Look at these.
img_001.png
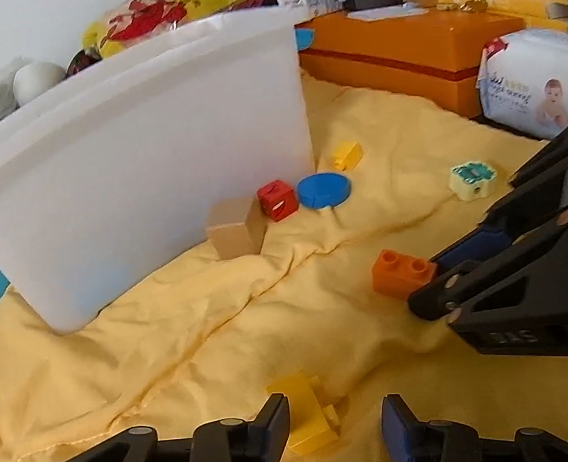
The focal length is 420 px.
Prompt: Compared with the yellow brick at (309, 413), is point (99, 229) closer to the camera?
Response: no

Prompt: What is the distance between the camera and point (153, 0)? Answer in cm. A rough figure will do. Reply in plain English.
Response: The camera is 53 cm from point (153, 0).

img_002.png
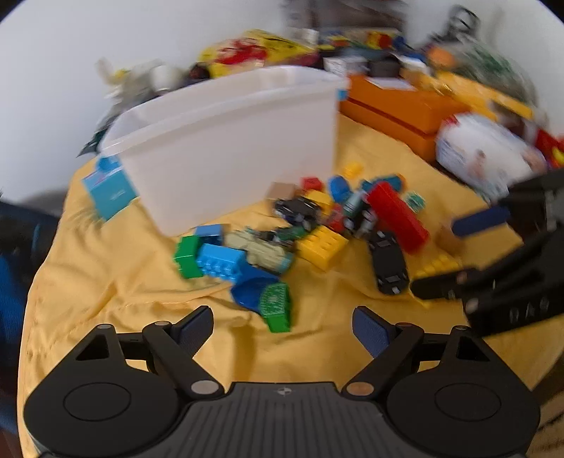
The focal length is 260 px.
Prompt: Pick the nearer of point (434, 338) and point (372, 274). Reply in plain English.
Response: It looks like point (434, 338) is nearer.

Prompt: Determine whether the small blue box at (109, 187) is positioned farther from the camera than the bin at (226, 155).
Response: yes

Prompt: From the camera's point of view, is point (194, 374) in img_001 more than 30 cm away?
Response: no

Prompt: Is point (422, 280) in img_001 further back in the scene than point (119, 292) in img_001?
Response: no

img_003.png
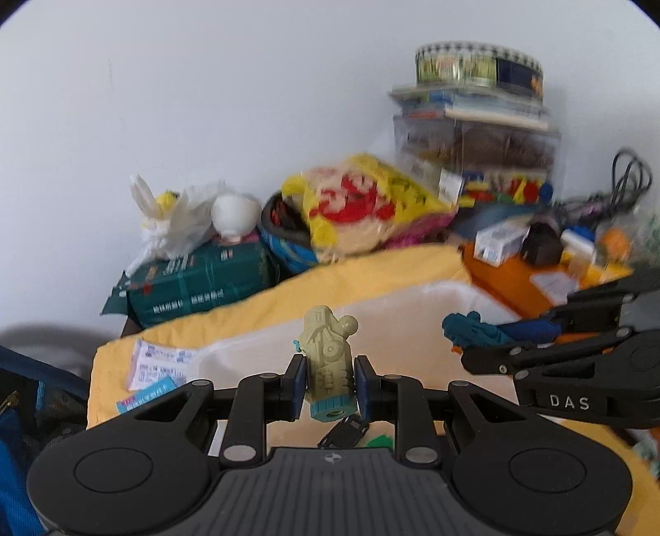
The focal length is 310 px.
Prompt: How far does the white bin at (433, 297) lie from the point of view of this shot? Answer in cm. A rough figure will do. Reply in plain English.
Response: Approximately 29 cm.

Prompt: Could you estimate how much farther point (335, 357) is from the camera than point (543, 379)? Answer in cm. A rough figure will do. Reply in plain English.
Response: About 4 cm.

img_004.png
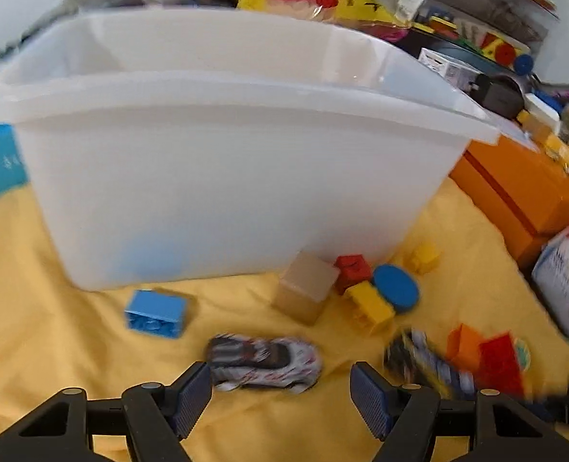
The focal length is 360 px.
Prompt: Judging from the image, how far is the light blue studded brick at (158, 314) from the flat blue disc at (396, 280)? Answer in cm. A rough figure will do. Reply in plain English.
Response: I'd say 16 cm.

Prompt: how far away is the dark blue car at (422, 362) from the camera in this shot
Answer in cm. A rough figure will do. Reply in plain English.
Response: That's 17 cm.

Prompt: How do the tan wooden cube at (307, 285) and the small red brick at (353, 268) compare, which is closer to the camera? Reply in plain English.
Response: Looks like the tan wooden cube.

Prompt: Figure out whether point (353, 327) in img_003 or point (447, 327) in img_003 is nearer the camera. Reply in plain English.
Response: That's point (353, 327) in img_003.

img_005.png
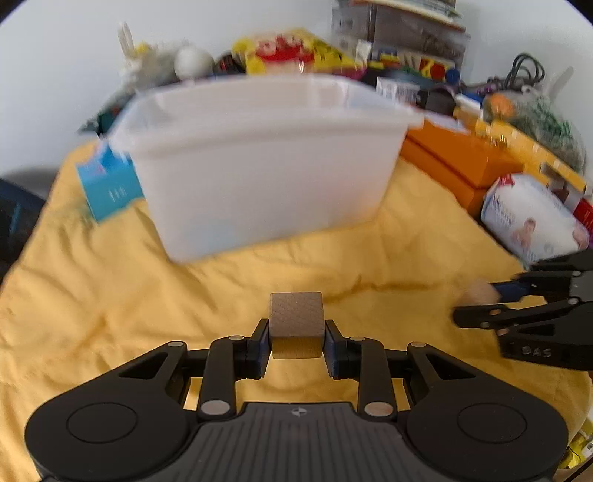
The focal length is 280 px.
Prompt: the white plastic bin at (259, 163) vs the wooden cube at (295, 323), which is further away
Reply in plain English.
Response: The white plastic bin is the farther one.

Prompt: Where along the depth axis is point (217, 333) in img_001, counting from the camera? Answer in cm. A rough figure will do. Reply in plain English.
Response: The depth is 22 cm.

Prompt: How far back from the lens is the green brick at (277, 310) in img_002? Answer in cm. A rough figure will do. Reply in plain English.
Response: Roughly 19 cm from the viewpoint.

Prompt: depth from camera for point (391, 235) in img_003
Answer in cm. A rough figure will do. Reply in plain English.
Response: That's 49 cm.

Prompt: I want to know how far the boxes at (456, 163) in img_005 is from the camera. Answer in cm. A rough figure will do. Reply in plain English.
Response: The depth is 34 cm.

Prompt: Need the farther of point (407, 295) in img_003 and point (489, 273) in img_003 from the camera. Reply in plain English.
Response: I'd go with point (489, 273) in img_003.

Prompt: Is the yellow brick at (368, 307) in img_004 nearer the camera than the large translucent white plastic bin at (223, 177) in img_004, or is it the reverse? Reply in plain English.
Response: The large translucent white plastic bin is closer.

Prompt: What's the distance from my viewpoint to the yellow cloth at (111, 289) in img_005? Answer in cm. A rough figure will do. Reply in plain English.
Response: Roughly 21 cm from the viewpoint.

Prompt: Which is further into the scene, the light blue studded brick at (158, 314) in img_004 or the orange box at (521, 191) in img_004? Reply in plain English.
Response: The orange box is deeper.

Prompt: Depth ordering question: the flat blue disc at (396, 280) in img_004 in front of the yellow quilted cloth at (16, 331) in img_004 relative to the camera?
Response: no

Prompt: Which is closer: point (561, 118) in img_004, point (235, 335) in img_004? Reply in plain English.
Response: Point (235, 335) in img_004 is nearer the lens.

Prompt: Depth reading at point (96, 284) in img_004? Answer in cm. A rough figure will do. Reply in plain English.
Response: About 19 cm from the camera.

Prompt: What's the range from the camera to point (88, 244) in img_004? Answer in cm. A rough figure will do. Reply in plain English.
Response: Around 17 cm.

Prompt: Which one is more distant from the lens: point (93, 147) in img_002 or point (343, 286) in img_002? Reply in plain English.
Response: Point (93, 147) in img_002, I'd say.

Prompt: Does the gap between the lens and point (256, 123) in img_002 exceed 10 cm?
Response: yes

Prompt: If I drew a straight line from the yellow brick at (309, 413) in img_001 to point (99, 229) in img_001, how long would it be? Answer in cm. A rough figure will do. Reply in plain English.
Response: I'd say 17 cm.

